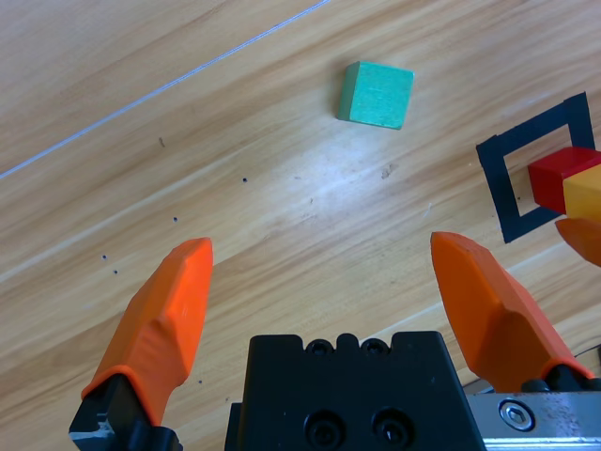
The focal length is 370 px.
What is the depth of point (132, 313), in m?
0.097
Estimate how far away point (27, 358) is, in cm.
33.4
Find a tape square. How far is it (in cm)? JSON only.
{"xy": [498, 183], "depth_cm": 33.0}
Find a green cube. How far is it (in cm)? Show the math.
Pixel: (376, 92)
Edges: (370, 124), (381, 64)
Size in pixels = √((381 − 370)² + (124 − 64)²) = 61 px
Physical size ≈ 4.0 cm
Distance = focal length × physical size ÷ size in pixels = 370 × 4.0 ÷ 61 = 24.3 cm
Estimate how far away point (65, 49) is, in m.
0.261
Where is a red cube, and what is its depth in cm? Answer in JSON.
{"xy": [554, 173], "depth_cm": 29.9}
